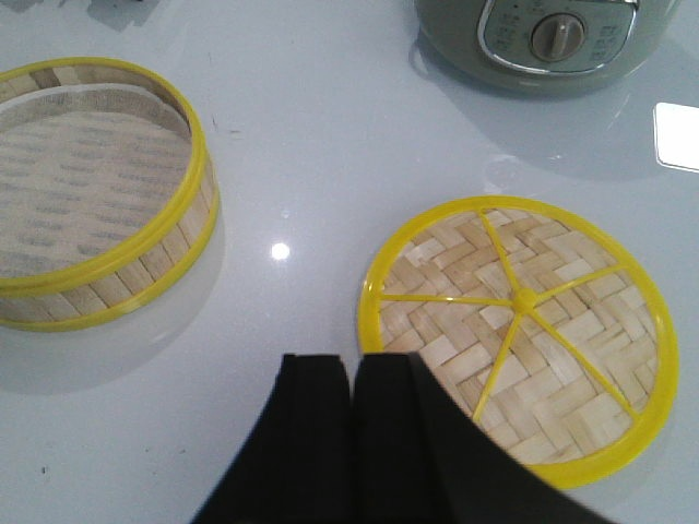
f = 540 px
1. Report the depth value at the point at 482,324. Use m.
0.363 m.
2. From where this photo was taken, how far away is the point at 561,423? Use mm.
339 mm.
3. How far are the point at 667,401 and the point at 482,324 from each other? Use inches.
5.0 in.
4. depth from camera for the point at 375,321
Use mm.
375 mm.
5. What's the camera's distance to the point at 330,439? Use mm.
88 mm.
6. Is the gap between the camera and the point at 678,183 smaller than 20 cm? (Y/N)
N.
